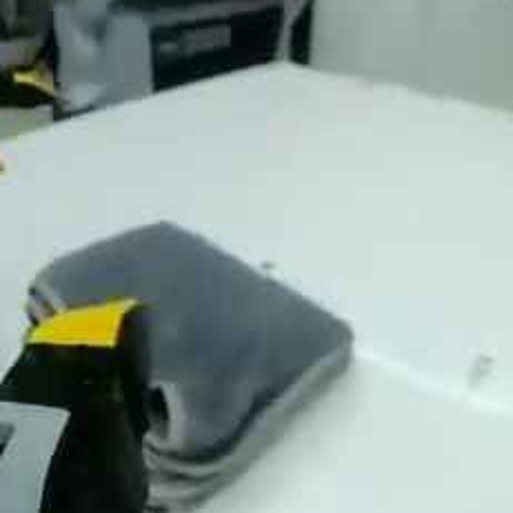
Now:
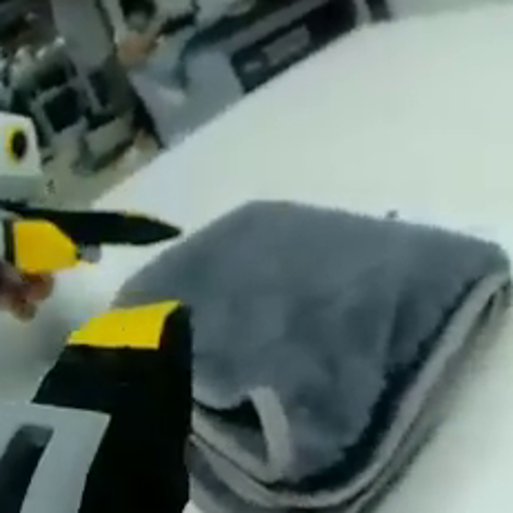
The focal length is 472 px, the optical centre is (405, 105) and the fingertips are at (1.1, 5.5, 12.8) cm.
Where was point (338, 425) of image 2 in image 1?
[218, 422]
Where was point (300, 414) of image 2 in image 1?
[194, 408]
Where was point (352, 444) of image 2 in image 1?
[223, 438]
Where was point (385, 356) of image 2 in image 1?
[256, 381]
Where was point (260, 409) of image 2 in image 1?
[168, 399]
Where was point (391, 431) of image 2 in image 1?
[248, 436]
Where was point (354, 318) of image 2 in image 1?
[237, 346]
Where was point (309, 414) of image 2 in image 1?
[201, 410]
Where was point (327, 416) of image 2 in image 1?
[212, 414]
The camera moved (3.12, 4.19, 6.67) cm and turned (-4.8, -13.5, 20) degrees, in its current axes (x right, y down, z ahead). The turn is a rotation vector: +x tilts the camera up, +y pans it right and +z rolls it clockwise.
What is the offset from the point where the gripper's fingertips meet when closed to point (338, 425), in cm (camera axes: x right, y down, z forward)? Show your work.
Same point in image 1: (218, 422)
Lens distortion: too large to triangulate
Estimated depth ≈ 13.5 cm
Right of the camera ≈ -2.3 cm
Down from the camera ≈ 11.1 cm
From the fingertips = (right, down, depth) - fingertips = (-2.3, 11.1, 13.5) - (1.1, 5.5, 12.8) = (-3.4, 5.6, 0.7) cm
Between the fingers? no
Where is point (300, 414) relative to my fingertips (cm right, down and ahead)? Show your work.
Same point in image 1: (194, 408)
Lens distortion: too large to triangulate
Estimated depth ≈ 13.6 cm
Right of the camera ≈ -3.7 cm
Down from the camera ≈ 10.8 cm
From the fingertips = (right, down, depth) - fingertips = (-3.7, 10.8, 13.6) - (1.1, 5.5, 12.8) = (-4.8, 5.3, 0.8) cm
Between the fingers? no
